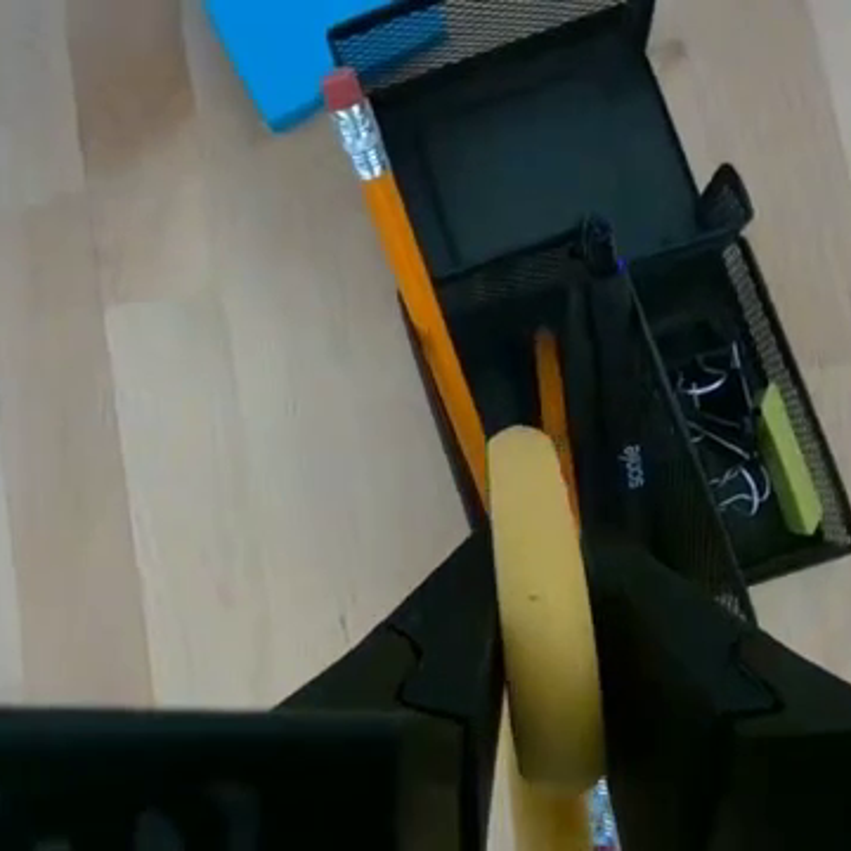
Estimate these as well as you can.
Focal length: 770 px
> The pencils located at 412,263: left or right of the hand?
Hmm, left.
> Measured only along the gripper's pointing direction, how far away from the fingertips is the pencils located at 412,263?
Around 73 millimeters forward.
